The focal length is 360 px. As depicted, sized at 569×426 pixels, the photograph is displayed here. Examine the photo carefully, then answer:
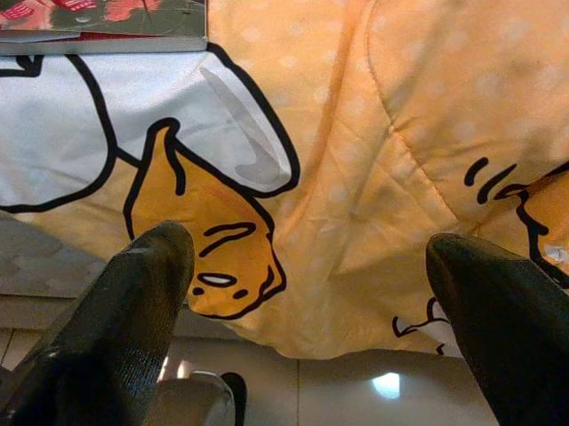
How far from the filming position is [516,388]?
0.223 ft

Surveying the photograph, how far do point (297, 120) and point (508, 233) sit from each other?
0.154m

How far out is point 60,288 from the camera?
1.478 feet

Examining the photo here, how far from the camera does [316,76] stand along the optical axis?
220mm

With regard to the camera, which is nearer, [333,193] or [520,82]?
[520,82]

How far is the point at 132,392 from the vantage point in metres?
0.065

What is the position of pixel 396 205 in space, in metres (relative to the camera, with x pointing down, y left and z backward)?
(-0.003, -0.074, -0.240)

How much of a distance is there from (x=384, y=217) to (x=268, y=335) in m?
0.150

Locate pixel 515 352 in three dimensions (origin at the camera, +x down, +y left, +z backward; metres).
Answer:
(0.027, -0.043, -0.068)

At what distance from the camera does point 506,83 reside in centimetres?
18.6

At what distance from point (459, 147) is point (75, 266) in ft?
1.218

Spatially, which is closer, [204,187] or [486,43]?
[486,43]

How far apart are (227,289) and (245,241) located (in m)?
0.051

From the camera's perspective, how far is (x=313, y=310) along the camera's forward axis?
0.295 metres

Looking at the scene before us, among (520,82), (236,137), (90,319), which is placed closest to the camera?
(90,319)

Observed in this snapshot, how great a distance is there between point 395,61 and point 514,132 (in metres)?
0.075

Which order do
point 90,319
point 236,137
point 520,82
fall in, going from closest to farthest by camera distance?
point 90,319
point 520,82
point 236,137

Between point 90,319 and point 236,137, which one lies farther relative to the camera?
point 236,137

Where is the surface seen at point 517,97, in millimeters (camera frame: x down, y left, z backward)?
(-58, -120, -185)

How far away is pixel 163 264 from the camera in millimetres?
80

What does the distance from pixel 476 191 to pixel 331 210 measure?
0.293ft

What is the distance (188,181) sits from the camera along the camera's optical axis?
0.771ft

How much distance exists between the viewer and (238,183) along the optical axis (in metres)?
0.237
